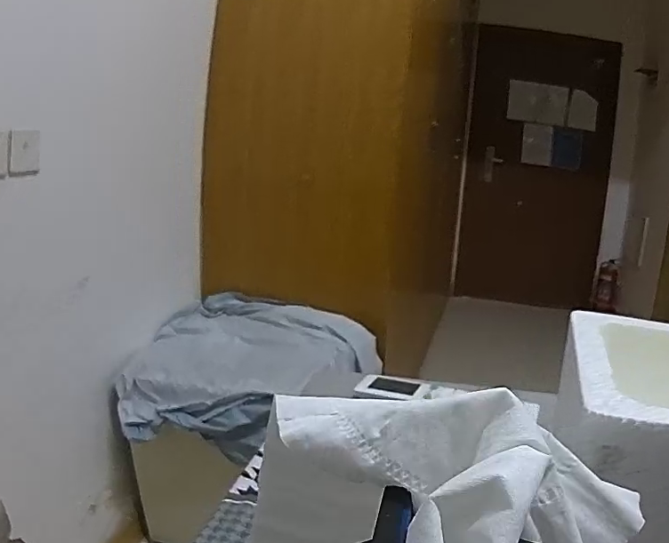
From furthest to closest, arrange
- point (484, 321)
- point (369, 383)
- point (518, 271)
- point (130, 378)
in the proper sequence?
point (518, 271)
point (484, 321)
point (130, 378)
point (369, 383)

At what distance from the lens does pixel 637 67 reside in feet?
10.88

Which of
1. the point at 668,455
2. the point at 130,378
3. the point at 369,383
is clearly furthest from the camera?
the point at 130,378

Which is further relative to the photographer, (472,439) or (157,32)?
(157,32)

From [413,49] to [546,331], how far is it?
7.879ft

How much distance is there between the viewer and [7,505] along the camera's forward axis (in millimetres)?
890

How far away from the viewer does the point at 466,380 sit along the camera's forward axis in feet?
8.27

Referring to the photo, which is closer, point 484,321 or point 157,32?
point 157,32

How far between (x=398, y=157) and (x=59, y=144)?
0.89 metres

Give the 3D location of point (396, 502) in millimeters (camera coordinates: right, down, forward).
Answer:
(11, 44, 97)

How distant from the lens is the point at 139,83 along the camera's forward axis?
1.25 m

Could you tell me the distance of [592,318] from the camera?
1.114ft

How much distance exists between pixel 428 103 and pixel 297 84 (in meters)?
0.60

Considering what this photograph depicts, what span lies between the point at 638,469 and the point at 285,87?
1.47 meters

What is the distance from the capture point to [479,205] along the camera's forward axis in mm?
3876

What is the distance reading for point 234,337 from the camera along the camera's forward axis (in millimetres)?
1431

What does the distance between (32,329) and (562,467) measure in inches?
43.86

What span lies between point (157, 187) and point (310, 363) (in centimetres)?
62.0

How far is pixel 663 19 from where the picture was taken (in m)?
2.86

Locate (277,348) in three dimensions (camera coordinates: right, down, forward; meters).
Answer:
(-0.144, 0.187, 1.345)

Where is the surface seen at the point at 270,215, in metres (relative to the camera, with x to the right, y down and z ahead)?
(-0.187, -0.164, 1.588)

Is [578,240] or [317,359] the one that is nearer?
[317,359]

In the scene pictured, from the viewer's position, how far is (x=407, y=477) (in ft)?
0.34
